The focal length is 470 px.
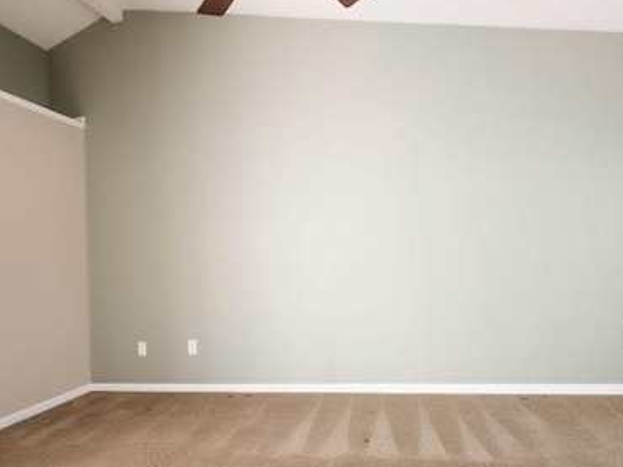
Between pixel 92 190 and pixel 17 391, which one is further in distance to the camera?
pixel 92 190

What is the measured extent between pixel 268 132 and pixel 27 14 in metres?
2.10

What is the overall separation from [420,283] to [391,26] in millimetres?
1891

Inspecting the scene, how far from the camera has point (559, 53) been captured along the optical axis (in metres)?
3.36

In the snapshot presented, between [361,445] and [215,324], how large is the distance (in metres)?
1.50

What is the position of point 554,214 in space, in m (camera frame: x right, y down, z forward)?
(1.63, -0.14, 3.32)

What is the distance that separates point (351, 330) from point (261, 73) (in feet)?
6.70

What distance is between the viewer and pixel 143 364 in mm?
3506

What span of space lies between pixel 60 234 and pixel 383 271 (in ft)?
7.87

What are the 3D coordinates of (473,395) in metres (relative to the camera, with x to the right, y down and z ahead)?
(1.06, 1.07, 3.27)

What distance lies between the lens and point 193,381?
3453mm

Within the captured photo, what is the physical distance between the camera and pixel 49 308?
10.5ft

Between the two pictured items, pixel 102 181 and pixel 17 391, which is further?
pixel 102 181

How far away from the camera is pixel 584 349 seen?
3261 mm

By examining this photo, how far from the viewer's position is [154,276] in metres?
3.52

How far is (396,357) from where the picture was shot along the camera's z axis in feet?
11.0

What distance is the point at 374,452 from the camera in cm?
229

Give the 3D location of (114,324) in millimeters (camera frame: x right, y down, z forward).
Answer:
(-1552, 707, 3541)

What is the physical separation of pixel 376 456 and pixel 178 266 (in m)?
1.99

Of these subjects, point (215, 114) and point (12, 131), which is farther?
point (215, 114)

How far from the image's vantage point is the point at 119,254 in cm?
357
